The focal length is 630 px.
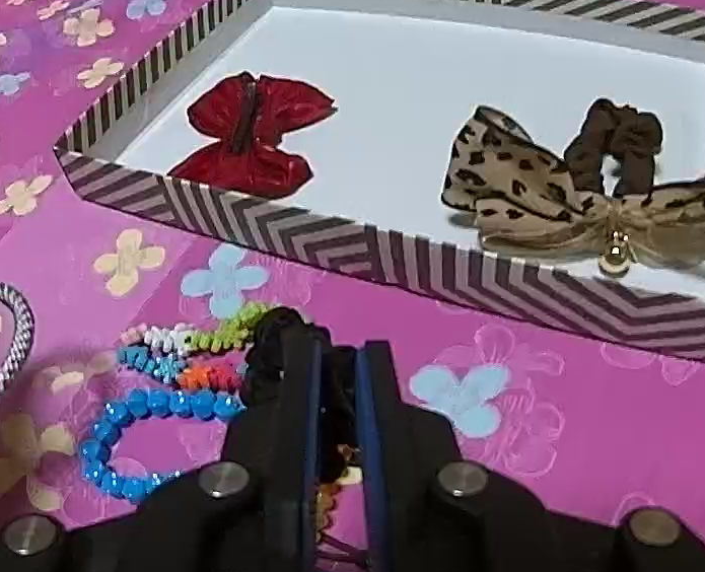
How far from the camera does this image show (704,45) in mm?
310

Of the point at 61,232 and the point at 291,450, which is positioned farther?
the point at 61,232

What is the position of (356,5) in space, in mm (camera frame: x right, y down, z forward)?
(4, -191, 393)

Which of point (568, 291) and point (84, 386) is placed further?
point (84, 386)

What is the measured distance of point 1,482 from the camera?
8.26 inches

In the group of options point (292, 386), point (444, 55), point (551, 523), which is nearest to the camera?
point (551, 523)

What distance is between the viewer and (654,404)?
7.97 inches

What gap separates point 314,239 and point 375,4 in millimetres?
224

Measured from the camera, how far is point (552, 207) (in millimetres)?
235

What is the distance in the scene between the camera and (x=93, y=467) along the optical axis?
0.206 m

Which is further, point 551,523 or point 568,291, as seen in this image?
point 568,291

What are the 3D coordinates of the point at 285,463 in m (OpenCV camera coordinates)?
(-0.010, 0.026, 0.088)

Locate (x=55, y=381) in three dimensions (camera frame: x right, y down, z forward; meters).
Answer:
(-0.124, 0.044, 0.239)

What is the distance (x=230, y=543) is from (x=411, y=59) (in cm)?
33.0

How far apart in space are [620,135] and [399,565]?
9.24 inches

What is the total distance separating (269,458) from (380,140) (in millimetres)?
244

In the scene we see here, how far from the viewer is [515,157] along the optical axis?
0.753 feet

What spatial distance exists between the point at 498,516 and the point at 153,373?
18.2cm

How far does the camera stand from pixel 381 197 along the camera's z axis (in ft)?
0.932

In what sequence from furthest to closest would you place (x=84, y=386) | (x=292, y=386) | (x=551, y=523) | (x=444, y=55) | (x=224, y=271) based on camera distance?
1. (x=444, y=55)
2. (x=224, y=271)
3. (x=84, y=386)
4. (x=292, y=386)
5. (x=551, y=523)

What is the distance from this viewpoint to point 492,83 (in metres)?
0.329

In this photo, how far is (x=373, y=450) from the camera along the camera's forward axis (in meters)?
0.095

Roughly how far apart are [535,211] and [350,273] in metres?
0.079
